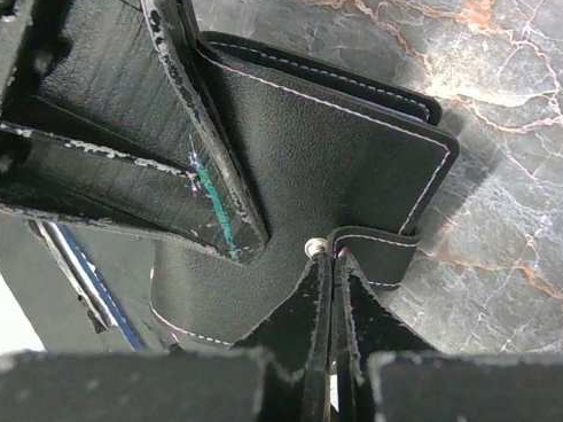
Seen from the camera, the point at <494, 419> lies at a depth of 3.0 centimeters.
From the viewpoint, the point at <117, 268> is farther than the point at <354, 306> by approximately 14.5 centimeters.
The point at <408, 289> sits 17.4 centimeters from the camera.
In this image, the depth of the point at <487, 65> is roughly 15.4 centimeters.
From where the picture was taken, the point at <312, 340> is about 8.4 centimeters away.
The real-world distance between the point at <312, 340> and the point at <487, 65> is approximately 11.6 centimeters.
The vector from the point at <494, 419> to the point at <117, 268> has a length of 23.4 centimeters.
